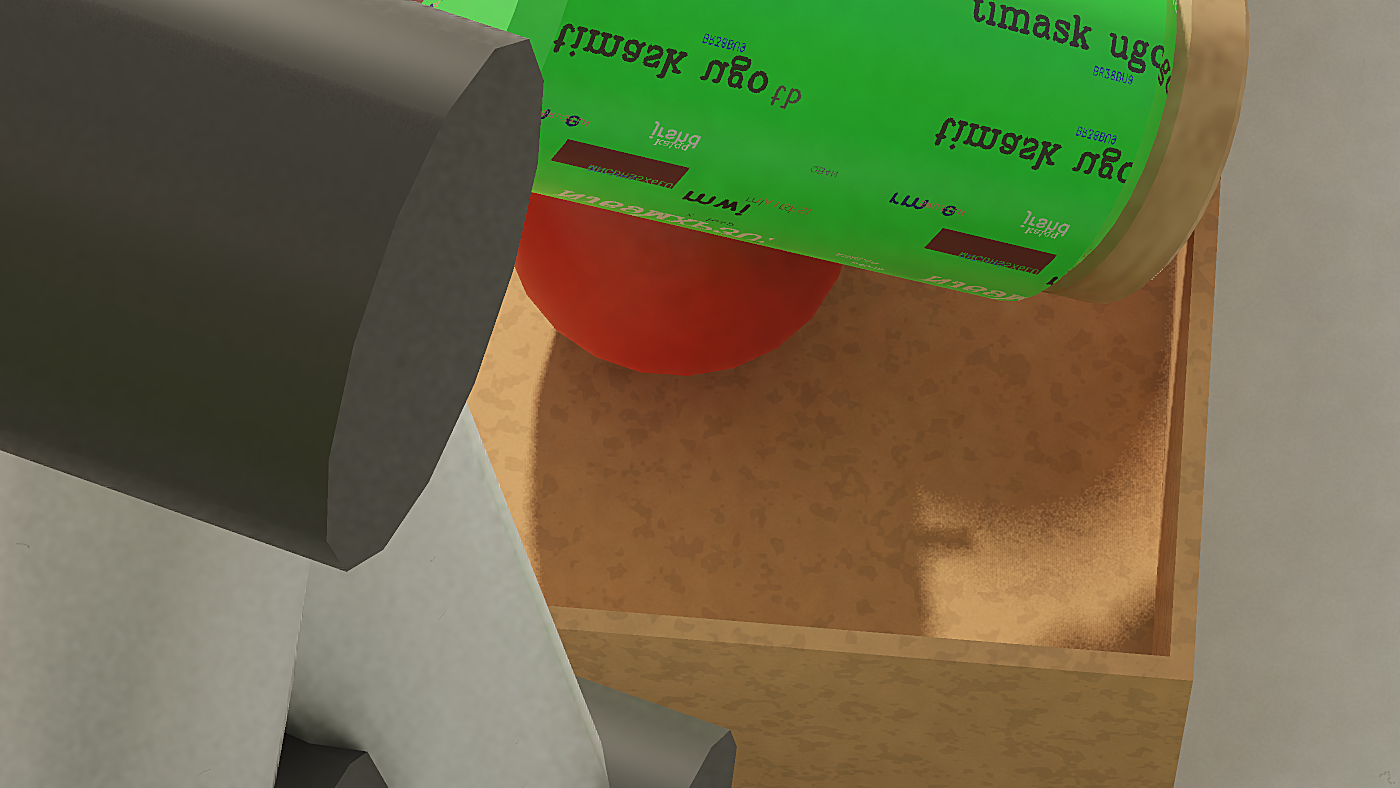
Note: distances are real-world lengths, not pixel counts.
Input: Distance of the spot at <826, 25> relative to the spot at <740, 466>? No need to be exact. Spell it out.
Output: Fifteen centimetres
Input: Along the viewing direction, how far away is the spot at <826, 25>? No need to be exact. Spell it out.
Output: Eighty-five centimetres
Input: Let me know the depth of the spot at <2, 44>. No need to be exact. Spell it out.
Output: Forty-six centimetres
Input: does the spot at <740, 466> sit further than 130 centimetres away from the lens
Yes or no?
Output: No
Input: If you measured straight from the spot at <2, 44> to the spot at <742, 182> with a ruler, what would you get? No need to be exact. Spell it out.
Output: Forty centimetres
